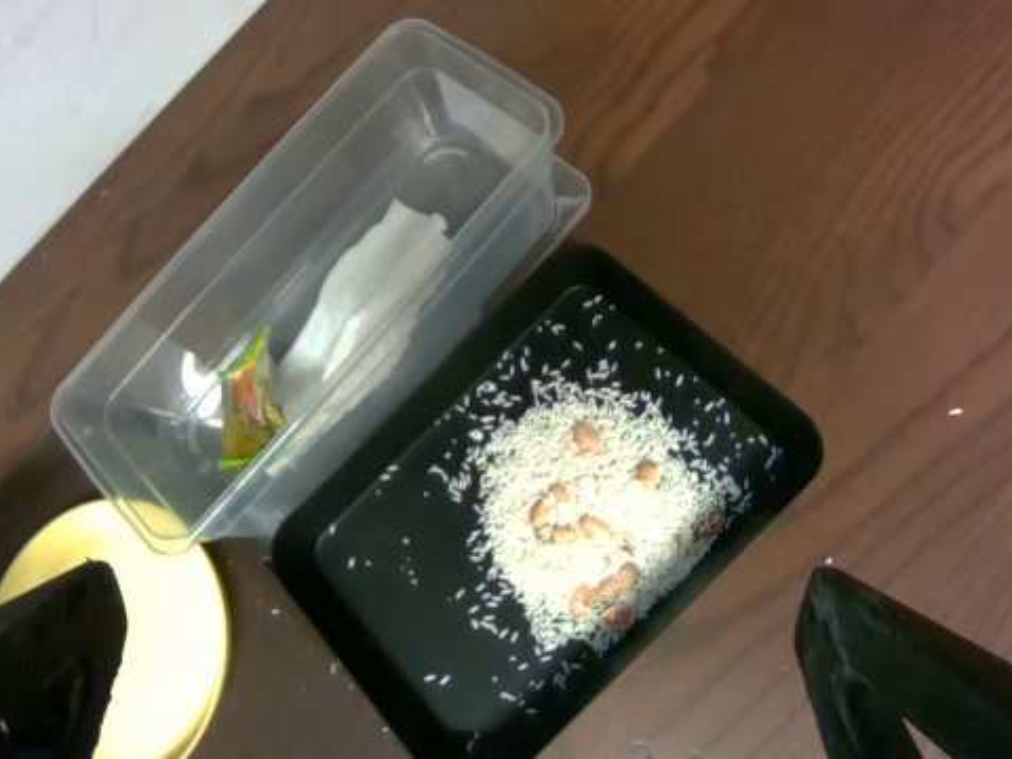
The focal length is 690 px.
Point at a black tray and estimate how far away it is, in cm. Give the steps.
Position in the image: (380, 523)
Edge pixels: (362, 686), (709, 339)
Size in the image = √((709 - 362)² + (686 - 339)²) = 491 px
True size ≈ 28.6 cm
Distance = focal length · true size / size in the image = 690 · 28.6 / 491 = 40.2 cm
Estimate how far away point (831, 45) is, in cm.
44.3
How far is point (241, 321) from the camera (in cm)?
46.1
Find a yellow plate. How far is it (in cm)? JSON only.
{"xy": [173, 663], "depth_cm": 43.6}
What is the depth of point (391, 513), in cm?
42.8
